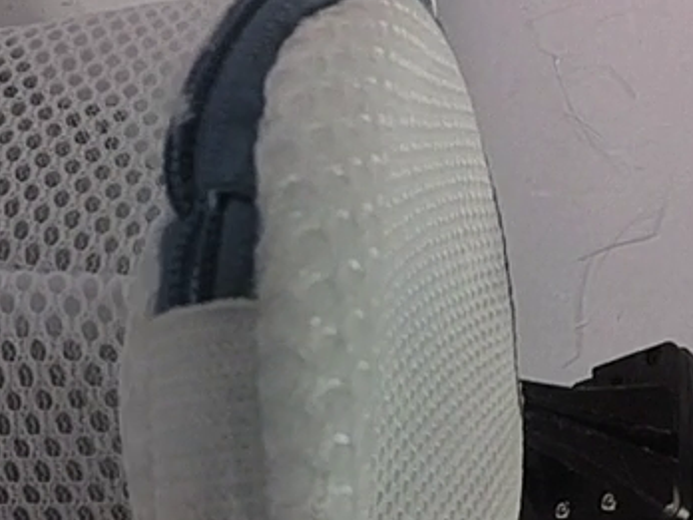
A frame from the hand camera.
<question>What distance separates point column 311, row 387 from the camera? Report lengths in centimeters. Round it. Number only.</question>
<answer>6</answer>
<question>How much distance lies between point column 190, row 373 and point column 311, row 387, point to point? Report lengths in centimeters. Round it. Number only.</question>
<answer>1</answer>
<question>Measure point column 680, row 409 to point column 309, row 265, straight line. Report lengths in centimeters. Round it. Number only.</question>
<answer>21</answer>
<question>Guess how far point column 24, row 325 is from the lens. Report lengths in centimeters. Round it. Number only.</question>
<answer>9</answer>
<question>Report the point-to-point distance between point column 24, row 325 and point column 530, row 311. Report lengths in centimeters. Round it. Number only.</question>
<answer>68</answer>
